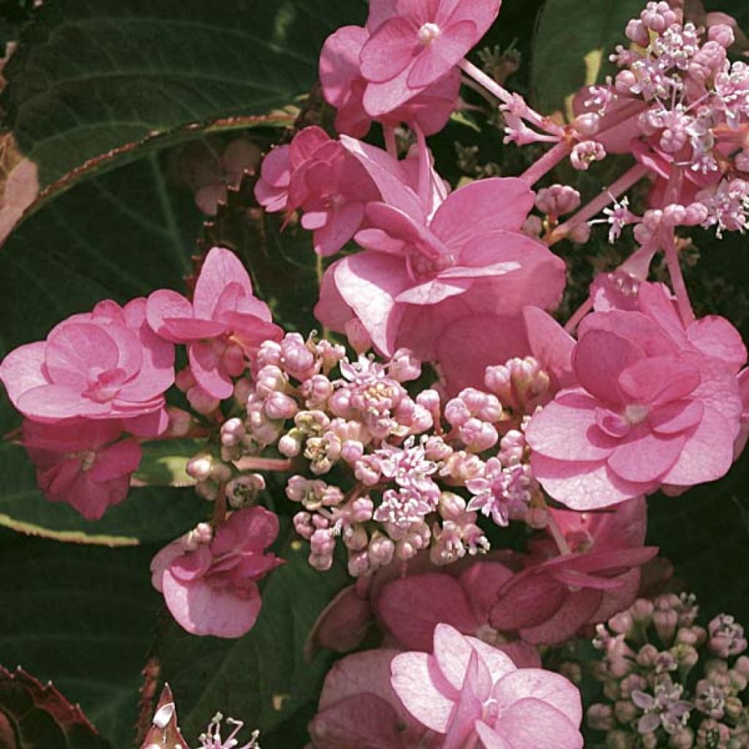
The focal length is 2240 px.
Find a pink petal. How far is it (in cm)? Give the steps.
Position in the image: (482, 210)
Edge pixels: (431, 229), (532, 191)
Size in pixels = √((532 − 431)² + (229 − 191)²) = 108 px
Actual size ≈ 1.8 cm
Depth = focal length × actual size ÷ size in pixels = 2240 × 1.8 ÷ 108 = 37.3 cm
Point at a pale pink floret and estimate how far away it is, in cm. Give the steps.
Position in the image: (445, 279)
Edge pixels: (315, 309), (558, 259)
Size in pixels = √((558 − 315)² + (309 − 259)²) = 248 px
Actual size ≈ 4.1 cm
Depth = focal length × actual size ÷ size in pixels = 2240 × 4.1 ÷ 248 = 37.0 cm
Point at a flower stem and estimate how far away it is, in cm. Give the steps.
Position in the image: (599, 202)
Edge pixels: (548, 243), (646, 166)
Size in pixels = √((646 − 548)² + (243 − 166)²) = 125 px
Actual size ≈ 2.1 cm
Depth = focal length × actual size ÷ size in pixels = 2240 × 2.1 ÷ 125 = 37.6 cm
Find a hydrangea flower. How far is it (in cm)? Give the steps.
Position in the image: (215, 322)
Edge pixels: (211, 250), (222, 397)
Size in pixels = √((222 − 211)² + (397 − 250)²) = 147 px
Actual size ≈ 2.5 cm
Depth = focal length × actual size ÷ size in pixels = 2240 × 2.5 ÷ 147 = 38.1 cm
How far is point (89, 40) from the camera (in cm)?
44.3
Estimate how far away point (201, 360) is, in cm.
37.5
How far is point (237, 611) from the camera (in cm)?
38.6
